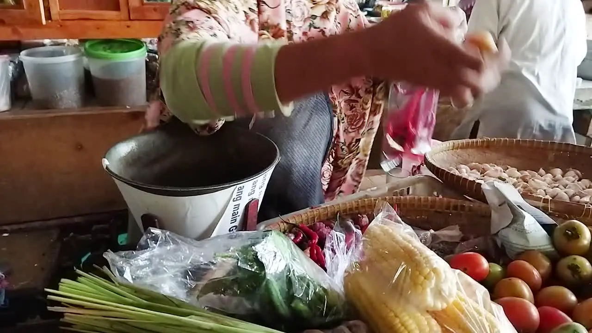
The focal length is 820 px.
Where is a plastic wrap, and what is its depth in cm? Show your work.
Location: (236, 276)
Edges: (107, 253), (342, 299)
Apparent size = √((342 − 107)² + (299 − 253)²) = 239 px
True size ≈ 32.5 cm
Depth = focal length × true size ÷ apparent size = 820 × 32.5 ÷ 239 = 111.5 cm
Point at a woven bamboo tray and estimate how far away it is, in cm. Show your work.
Location: (408, 212)
Edges: (268, 227), (490, 214)
Apparent size = √((490 − 268)² + (227 − 214)²) = 222 px
True size ≈ 38.2 cm
Depth = focal length × true size ÷ apparent size = 820 × 38.2 ÷ 222 = 141.1 cm
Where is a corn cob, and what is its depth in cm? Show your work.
Location: (408, 268)
Edges: (364, 234), (450, 301)
Apparent size = √((450 − 364)² + (301 − 234)²) = 109 px
True size ≈ 14.7 cm
Depth = focal length × true size ÷ apparent size = 820 × 14.7 ÷ 109 = 110.6 cm
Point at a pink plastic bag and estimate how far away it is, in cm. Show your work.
Location: (408, 128)
Edges: (397, 175), (417, 88)
Apparent size = √((417 − 397)² + (175 − 88)²) = 89 px
True size ≈ 19.3 cm
Depth = focal length × true size ÷ apparent size = 820 × 19.3 ÷ 89 = 177.8 cm
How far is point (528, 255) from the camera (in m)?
1.288
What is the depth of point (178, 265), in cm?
113.5
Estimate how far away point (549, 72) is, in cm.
222.9
